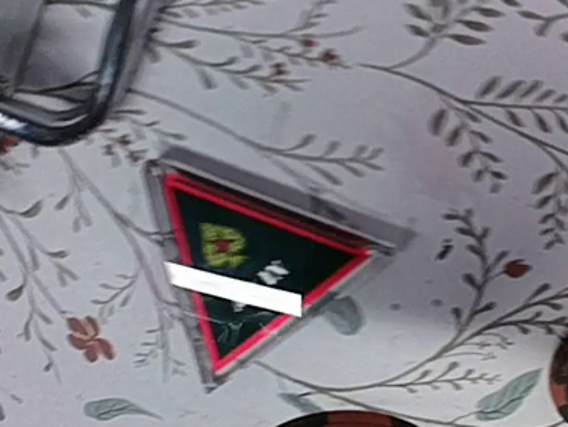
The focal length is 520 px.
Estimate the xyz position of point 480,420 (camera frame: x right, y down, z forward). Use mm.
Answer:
(58, 62, 139)

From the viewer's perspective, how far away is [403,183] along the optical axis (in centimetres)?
12.7

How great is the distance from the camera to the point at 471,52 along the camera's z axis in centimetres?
11.6

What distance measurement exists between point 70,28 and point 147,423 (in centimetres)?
13.0

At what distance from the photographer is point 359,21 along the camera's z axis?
120mm

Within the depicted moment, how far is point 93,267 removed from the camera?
15.4 cm

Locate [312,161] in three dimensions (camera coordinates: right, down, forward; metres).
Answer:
(0.007, -0.013, 0.131)

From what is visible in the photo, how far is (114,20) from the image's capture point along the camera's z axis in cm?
12.6

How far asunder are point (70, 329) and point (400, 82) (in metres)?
0.130

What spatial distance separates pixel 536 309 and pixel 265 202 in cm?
7.9

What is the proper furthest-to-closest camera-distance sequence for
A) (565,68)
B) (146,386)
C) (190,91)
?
(146,386) → (190,91) → (565,68)

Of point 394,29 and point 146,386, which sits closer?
point 394,29

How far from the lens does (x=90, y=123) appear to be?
132mm

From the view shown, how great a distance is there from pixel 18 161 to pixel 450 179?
13.1 cm

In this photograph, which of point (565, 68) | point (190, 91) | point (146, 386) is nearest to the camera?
point (565, 68)

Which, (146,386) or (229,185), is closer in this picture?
(229,185)

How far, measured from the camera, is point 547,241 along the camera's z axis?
0.122 m

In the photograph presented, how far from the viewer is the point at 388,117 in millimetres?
124

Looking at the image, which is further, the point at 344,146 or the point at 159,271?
the point at 159,271

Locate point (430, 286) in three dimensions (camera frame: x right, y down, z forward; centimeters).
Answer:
(3.9, 2.0, 13.2)

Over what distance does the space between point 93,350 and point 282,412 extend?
6.6 cm

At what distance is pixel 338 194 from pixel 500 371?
0.069 meters

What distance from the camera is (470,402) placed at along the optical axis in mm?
138
